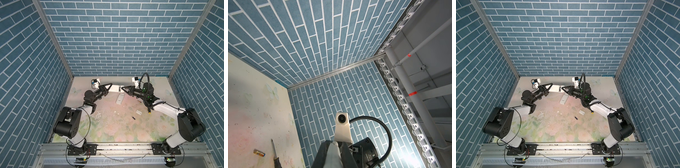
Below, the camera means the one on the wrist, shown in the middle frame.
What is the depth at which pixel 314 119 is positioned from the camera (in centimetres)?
75.7

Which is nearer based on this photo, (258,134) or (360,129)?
(258,134)

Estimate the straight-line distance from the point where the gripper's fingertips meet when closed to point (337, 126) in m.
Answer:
0.178

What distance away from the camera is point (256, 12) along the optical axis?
11.76 inches

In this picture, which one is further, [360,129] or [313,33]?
[360,129]

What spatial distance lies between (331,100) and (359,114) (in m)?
0.259

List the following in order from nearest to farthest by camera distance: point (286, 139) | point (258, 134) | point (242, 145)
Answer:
1. point (242, 145)
2. point (258, 134)
3. point (286, 139)

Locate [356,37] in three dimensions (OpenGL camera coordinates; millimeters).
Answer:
(94, 257, -597)

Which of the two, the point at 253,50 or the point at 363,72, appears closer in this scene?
the point at 253,50

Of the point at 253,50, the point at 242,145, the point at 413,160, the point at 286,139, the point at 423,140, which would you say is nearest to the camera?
the point at 242,145

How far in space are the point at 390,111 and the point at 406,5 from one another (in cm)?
65.0

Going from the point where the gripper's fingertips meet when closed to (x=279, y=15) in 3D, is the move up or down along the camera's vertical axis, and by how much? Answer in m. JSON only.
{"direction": "up", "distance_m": 0.281}

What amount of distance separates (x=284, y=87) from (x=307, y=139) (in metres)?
0.430

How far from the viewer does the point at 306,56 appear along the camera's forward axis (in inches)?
22.39

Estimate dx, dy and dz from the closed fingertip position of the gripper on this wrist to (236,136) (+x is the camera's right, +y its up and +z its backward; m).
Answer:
(-0.299, -0.085, -0.153)

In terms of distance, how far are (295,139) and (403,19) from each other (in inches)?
38.52

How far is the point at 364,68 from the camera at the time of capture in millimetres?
915

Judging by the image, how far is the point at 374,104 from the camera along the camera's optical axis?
2.685ft

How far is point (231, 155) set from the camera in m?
0.213

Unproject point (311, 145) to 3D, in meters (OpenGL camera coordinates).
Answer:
(-0.227, -0.455, -0.695)

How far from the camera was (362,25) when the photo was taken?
1.760ft

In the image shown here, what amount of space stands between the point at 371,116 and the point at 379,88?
0.239 m

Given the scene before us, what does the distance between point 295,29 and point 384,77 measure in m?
0.792

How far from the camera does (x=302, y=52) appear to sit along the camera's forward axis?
1.710ft

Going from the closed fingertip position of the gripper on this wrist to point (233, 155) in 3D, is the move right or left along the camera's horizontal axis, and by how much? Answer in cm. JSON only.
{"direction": "left", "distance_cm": 28.0}

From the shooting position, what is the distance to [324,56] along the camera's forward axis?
0.635 m

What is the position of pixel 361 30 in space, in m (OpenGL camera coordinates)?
(0.117, 0.277, -0.561)
